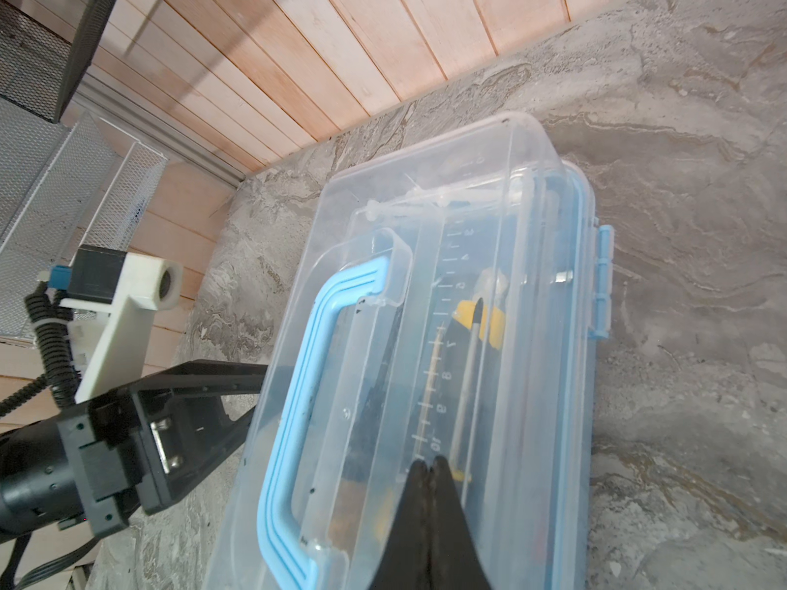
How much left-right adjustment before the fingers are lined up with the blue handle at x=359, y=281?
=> 1.1 inches left.
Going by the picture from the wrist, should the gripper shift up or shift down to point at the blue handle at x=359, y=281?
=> Up.
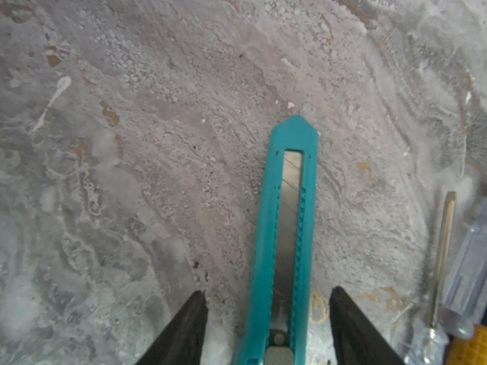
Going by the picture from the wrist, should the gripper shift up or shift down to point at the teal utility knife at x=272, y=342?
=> Down.
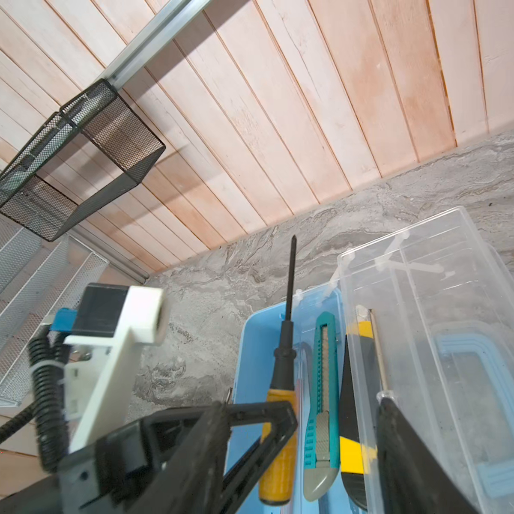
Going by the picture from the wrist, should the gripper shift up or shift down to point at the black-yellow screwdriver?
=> Down.
